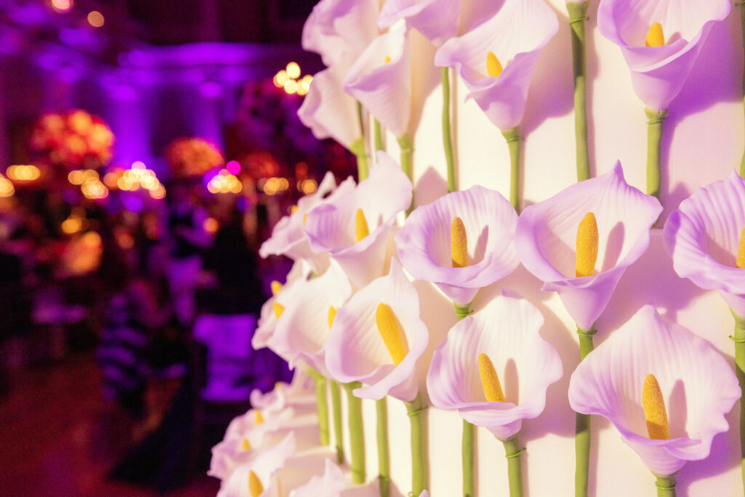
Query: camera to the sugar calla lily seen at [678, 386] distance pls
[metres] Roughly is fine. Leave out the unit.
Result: 0.32
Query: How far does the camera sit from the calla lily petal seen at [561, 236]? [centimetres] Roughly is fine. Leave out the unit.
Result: 33
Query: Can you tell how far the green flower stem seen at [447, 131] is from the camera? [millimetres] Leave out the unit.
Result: 392
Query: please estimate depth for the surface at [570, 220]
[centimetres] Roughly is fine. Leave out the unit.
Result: 33
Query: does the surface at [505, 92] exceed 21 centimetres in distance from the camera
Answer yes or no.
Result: Yes.
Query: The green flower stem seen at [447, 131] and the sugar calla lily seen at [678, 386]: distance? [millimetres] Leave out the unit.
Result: 173
